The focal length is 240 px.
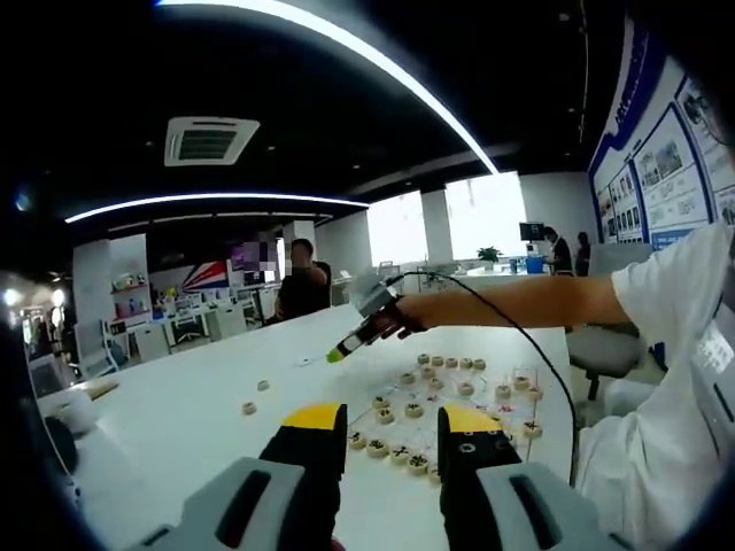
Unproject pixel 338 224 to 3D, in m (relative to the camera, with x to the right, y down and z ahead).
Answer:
(-1.277, -2.013, 6.397)

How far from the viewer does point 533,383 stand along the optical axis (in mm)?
346

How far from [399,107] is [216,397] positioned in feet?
10.086

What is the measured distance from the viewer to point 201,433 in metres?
0.273

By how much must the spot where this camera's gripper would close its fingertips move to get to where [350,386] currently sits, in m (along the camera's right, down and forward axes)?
(-0.063, 0.123, 0.326)

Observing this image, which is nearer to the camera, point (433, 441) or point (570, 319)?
point (433, 441)

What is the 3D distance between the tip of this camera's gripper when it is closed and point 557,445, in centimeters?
25.4

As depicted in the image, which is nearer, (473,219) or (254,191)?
(254,191)

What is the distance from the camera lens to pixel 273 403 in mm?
391

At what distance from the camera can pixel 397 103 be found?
211.7cm

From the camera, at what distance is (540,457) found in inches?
7.40

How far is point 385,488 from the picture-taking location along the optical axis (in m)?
0.198

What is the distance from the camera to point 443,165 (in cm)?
384.4

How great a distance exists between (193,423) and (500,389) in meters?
0.543

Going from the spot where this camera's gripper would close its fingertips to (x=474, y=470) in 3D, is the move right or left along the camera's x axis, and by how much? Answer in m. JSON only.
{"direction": "right", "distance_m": 0.032}

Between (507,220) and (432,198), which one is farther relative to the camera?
(432,198)

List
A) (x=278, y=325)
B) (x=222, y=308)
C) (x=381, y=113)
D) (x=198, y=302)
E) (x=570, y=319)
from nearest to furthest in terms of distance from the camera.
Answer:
1. (x=570, y=319)
2. (x=278, y=325)
3. (x=381, y=113)
4. (x=222, y=308)
5. (x=198, y=302)

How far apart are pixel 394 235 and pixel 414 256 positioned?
2.389 feet

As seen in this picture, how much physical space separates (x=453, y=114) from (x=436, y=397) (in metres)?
2.739

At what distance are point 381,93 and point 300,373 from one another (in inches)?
106.00

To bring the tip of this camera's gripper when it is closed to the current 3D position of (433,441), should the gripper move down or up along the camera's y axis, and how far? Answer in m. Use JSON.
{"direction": "down", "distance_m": 0.133}

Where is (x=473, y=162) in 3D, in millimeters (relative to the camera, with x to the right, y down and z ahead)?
(1691, -2567, 3879)

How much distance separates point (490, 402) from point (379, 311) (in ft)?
0.787

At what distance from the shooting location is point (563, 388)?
0.989ft

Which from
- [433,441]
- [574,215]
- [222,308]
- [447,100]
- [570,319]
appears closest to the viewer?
[433,441]

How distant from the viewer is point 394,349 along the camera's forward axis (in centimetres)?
63.2

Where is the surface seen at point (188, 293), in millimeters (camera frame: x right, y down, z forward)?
(-4233, -95, 4000)
